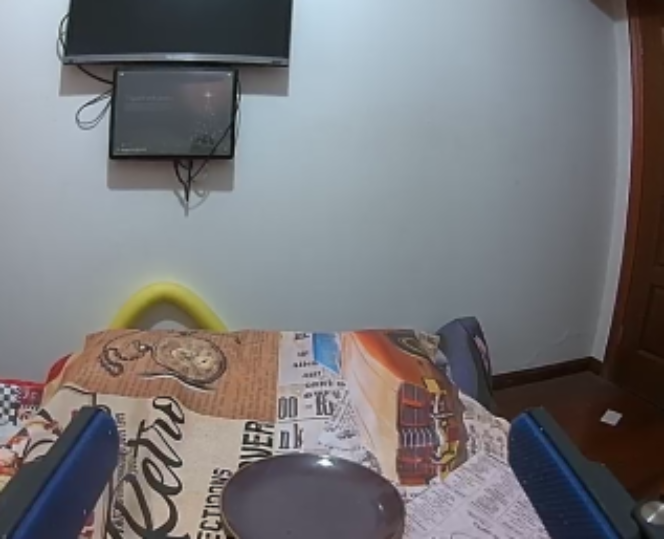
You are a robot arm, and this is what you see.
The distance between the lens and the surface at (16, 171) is 1.24 m.
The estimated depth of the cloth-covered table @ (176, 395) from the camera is 0.63 m.
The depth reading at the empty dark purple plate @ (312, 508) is 0.46 m.
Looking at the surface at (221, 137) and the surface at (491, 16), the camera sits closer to the surface at (221, 137).
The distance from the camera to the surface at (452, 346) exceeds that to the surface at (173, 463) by 1.16 m.
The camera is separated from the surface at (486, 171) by 1.78 m.
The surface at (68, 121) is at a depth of 1.27 m.
